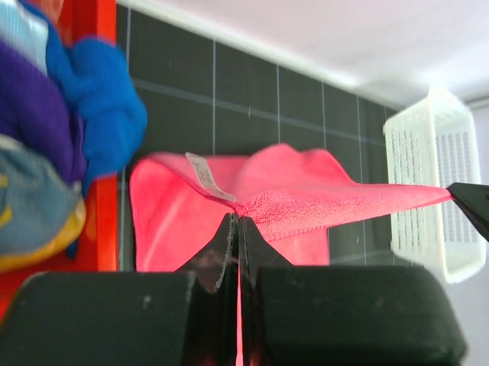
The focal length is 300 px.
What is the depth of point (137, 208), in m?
0.296
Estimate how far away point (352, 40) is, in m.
0.419
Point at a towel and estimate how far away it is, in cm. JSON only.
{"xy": [36, 118], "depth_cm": 18.1}
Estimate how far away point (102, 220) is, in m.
0.207
